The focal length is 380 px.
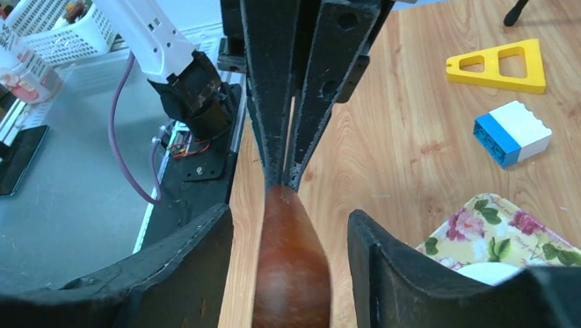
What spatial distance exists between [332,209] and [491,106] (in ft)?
0.852

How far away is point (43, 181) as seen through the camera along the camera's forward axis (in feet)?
2.257

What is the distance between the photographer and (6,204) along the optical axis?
26.83 inches

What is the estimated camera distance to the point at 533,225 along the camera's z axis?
388 millimetres

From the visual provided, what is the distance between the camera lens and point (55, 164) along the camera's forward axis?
2.321ft

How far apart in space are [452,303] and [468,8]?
70.4cm

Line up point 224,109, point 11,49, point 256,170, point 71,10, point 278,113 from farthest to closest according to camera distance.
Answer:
point 71,10 > point 11,49 > point 224,109 > point 256,170 > point 278,113

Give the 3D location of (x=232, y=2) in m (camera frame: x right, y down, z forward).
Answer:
(-0.023, -0.066, 0.155)

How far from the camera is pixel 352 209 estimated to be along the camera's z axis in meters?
0.477

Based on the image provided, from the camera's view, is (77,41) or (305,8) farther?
(77,41)

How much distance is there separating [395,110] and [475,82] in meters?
0.119

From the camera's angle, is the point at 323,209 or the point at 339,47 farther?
the point at 323,209

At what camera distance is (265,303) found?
68mm

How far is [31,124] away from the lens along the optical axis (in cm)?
80.7

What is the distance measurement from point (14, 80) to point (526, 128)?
3.044 feet

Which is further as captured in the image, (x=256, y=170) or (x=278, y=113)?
(x=256, y=170)

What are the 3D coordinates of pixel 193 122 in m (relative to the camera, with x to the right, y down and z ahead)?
(-0.143, -0.062, 0.568)

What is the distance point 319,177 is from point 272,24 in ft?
1.271

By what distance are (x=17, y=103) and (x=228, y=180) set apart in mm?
644

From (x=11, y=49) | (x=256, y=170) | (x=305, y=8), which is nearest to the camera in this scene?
(x=305, y=8)

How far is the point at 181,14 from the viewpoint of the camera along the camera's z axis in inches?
31.97

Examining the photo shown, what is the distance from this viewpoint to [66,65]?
0.908 m

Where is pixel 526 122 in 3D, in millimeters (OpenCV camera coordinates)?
(282, -50, 439)
